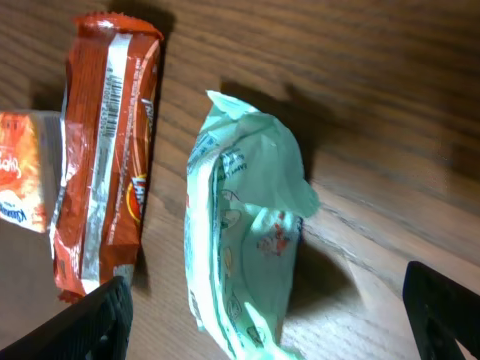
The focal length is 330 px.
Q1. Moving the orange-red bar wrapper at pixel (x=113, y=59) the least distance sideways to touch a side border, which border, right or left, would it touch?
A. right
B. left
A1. B.

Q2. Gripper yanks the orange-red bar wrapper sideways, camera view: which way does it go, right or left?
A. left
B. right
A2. B.

